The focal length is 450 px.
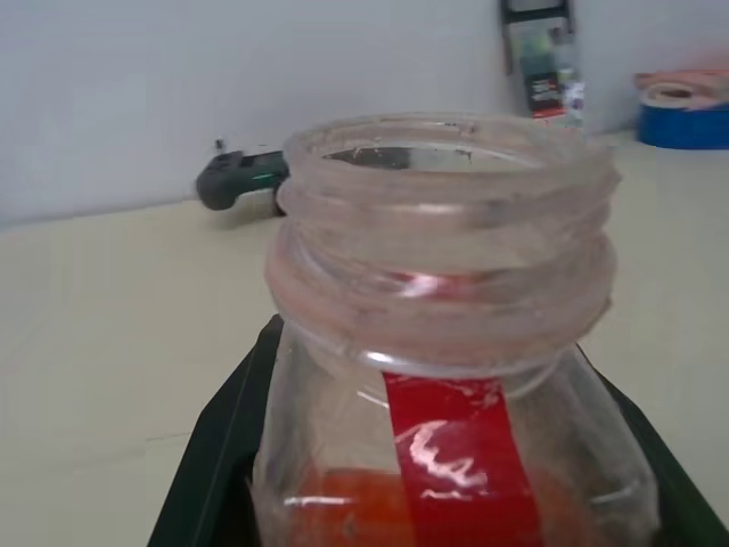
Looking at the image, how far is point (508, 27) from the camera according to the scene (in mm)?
499

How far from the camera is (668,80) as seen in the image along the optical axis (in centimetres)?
49.9

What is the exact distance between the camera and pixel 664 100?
503 millimetres

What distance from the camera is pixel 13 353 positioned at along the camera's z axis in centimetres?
30.1

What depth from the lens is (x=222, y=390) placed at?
75mm

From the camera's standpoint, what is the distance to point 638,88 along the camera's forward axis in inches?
20.75

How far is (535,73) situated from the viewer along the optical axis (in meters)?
0.496

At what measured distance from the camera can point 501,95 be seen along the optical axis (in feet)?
1.820
